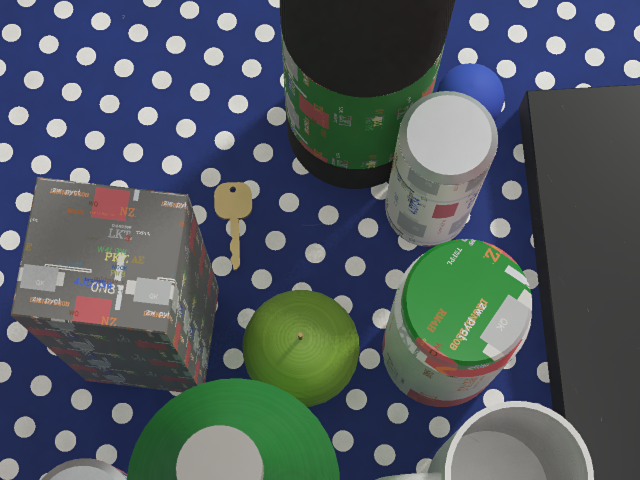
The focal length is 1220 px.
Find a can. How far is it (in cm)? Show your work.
Location: (439, 166)
Edges: (395, 150), (480, 186)
Size in pixels = √((480 - 395)² + (186 - 150)²) = 92 px
Actual size ≈ 5.1 cm
Depth = focal length × actual size / size in pixels = 1220 × 5.1 / 92 = 67.6 cm
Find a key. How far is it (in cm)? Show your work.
Location: (233, 212)
Edges: (233, 182), (233, 264)
Size in pixels = 264 - 182 = 82 px
Actual size ≈ 5.3 cm
Depth = focal length × actual size / size in pixels = 1220 × 5.3 / 82 = 78.9 cm
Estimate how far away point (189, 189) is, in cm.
78.0
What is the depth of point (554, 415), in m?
0.630
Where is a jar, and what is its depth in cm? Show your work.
Location: (456, 322)
Edges: (403, 275), (503, 366)
Size in pixels = √((503 - 403)² + (366 - 275)²) = 135 px
Actual size ≈ 7.0 cm
Depth = focal length × actual size / size in pixels = 1220 × 7.0 / 135 = 63.3 cm
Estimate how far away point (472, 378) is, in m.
0.633
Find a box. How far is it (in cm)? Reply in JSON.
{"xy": [118, 284], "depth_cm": 56.2}
